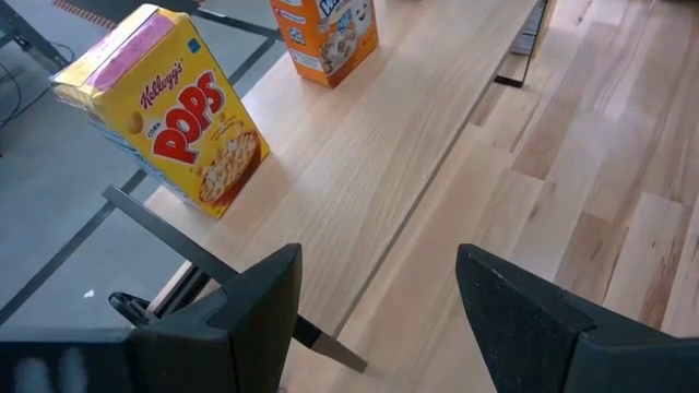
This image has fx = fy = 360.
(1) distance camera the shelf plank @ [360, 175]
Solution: Approx. 0.265 metres.
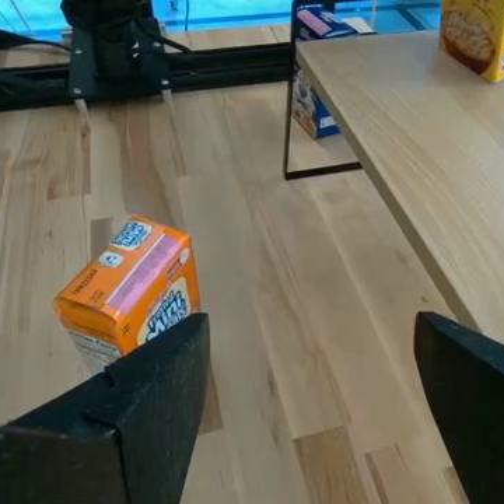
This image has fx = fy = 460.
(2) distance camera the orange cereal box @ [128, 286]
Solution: Approx. 0.239 metres.
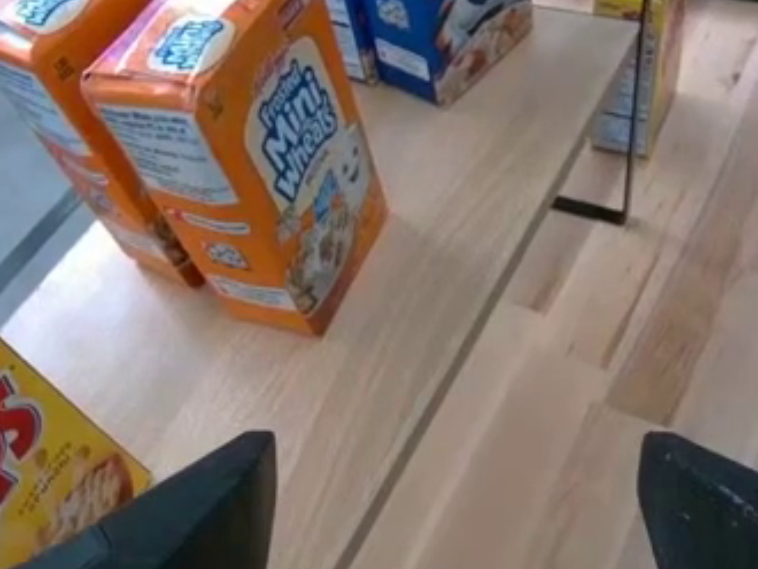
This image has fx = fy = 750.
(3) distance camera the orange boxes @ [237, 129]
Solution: Approx. 0.220 metres.
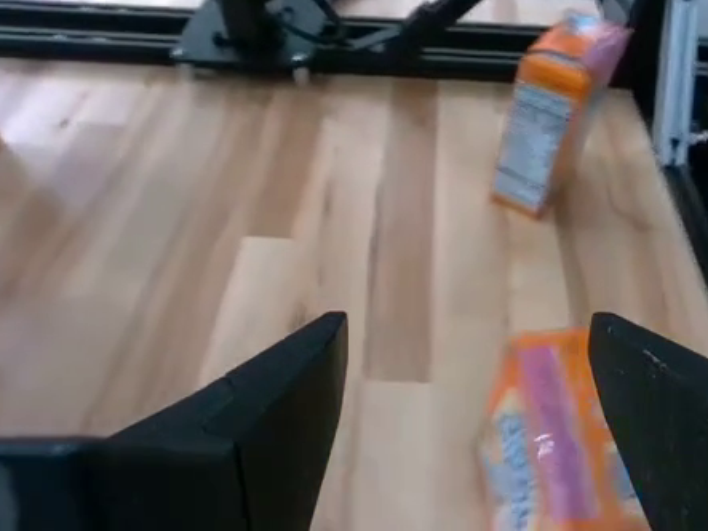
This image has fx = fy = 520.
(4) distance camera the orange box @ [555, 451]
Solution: Approx. 0.161 metres.
